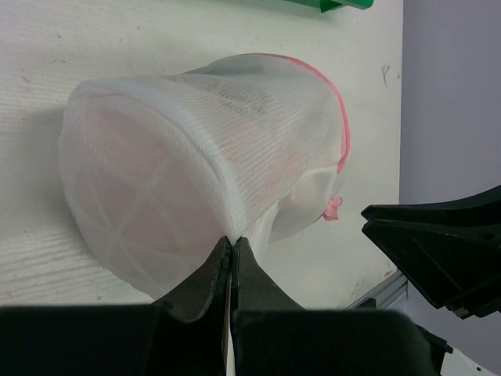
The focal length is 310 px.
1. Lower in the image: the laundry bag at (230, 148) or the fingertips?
the fingertips
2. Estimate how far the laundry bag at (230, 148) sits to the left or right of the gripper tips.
left by 0.4 centimetres
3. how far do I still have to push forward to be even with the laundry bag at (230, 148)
approximately 3.3 centimetres
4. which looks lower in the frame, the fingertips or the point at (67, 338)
the point at (67, 338)
